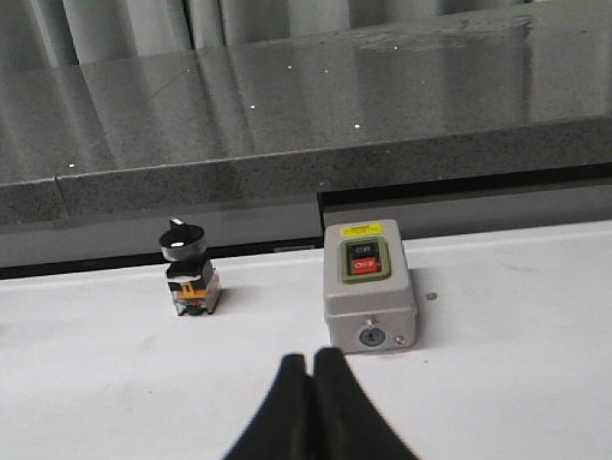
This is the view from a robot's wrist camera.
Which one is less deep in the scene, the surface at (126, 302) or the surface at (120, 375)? the surface at (120, 375)
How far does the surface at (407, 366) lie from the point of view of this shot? 37.6 cm
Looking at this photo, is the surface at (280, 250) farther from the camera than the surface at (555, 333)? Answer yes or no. yes
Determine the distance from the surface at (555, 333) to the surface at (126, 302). 33.3 cm
